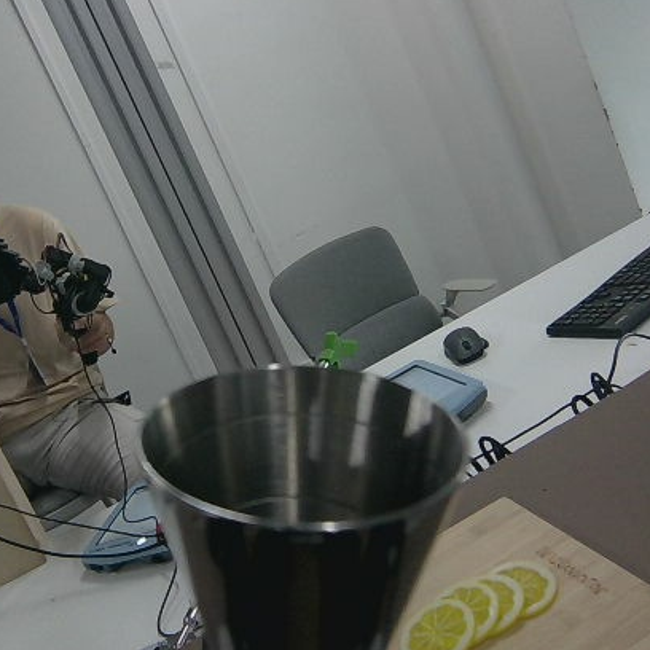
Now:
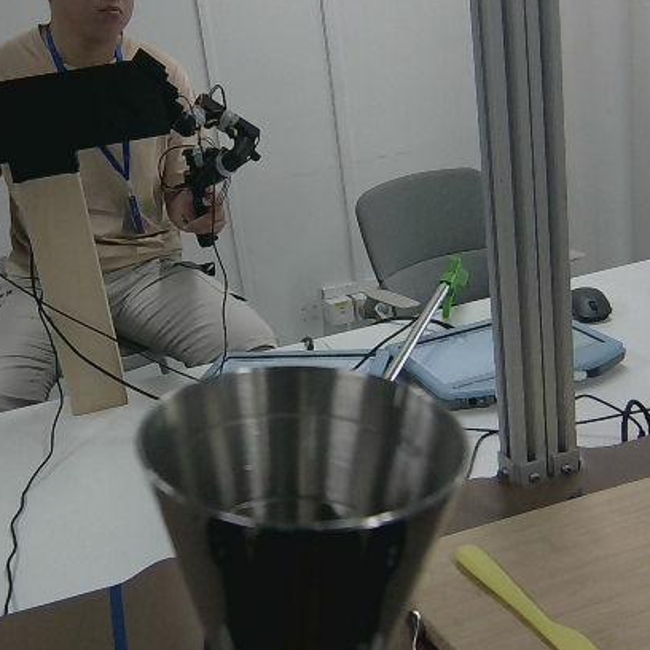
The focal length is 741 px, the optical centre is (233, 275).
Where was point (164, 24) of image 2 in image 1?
[59, 171]
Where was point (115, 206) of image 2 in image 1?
[19, 364]
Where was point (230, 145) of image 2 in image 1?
[84, 289]
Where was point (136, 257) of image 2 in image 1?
[50, 407]
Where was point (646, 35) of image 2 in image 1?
[504, 60]
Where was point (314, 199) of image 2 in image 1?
hidden
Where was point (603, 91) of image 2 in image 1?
[483, 119]
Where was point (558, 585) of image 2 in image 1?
out of view
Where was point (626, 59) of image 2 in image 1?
[495, 85]
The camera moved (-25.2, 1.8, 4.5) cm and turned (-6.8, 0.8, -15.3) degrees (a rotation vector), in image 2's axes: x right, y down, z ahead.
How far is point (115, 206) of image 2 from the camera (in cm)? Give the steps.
Match in image 1: (19, 364)
Lens distortion: small
Without the rotation = (19, 364) rotated by (6.8, -0.8, 15.3) degrees = (4, 216)
Shift in x = 4 - 115 = -111 px
Pixels from centre = 4 - 233 = -229 px
Depth = (focal length * move right - pixels from centre * move ahead) / shift = (741 * (-25.2) - (-229) * 4.5) / (-111) = (-18673.2 - (-1030.5)) / (-111) = -17642.7 / (-111) = 158.9 cm
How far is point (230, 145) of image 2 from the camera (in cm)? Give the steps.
Match in image 1: (84, 289)
Lens distortion: small
Without the rotation = (84, 289) rotated by (6.8, -0.8, 15.3) degrees = (85, 160)
Shift in x = 85 - 230 = -145 px
Pixels from centre = 85 - 233 = -148 px
Depth = (focal length * move right - pixels from centre * move ahead) / shift = (741 * (-25.2) - (-148) * 4.5) / (-145) = (-18673.2 - (-666)) / (-145) = -18007.2 / (-145) = 124.2 cm
